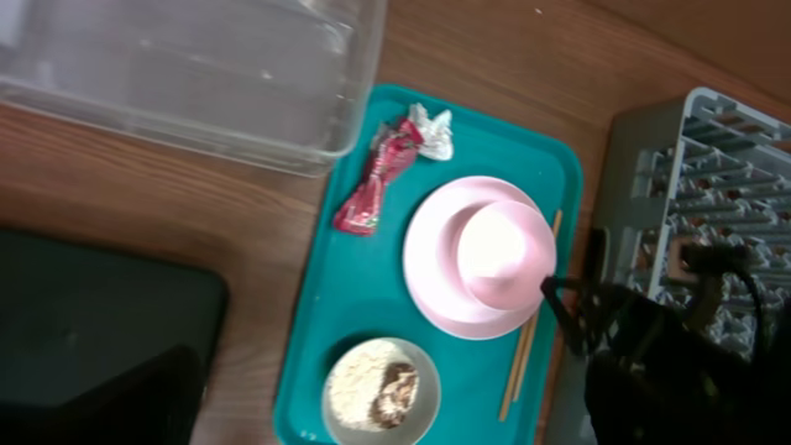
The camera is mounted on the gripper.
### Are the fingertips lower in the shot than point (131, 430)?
no

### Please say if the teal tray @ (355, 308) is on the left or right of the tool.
left

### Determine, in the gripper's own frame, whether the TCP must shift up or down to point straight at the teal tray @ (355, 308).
down

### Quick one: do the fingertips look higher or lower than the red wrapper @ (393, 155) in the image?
lower

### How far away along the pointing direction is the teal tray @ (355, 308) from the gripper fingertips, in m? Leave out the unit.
0.287

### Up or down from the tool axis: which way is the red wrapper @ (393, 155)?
down

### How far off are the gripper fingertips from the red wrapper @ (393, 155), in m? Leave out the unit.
0.346

